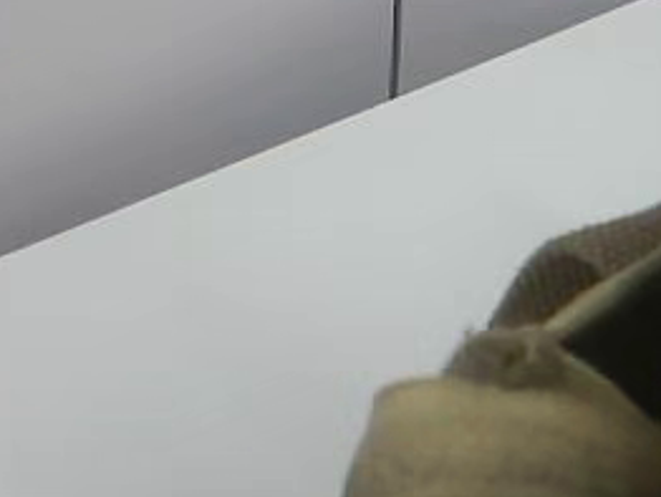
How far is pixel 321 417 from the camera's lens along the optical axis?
38.8 cm

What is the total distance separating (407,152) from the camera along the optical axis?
51.3 cm

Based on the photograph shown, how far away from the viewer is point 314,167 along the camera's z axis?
501mm

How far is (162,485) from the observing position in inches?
14.36

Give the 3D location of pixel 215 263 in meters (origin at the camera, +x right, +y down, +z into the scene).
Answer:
(-0.042, 0.006, 0.451)

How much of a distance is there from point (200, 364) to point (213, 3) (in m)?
0.175

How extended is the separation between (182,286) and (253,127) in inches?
5.62

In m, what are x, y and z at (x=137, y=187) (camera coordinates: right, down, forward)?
(-0.083, -0.026, 0.536)

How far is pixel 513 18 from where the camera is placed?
64.8 centimetres

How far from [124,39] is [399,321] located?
0.165 m

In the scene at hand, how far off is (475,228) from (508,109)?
9.1 cm

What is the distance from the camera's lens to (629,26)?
60.6cm

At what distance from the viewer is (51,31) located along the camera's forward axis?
470 mm

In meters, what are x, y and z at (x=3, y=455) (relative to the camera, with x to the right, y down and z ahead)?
(-0.098, 0.062, 0.373)

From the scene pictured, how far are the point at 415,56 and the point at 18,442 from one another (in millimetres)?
313

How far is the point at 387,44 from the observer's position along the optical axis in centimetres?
59.2

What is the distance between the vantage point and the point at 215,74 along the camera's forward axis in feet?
1.748
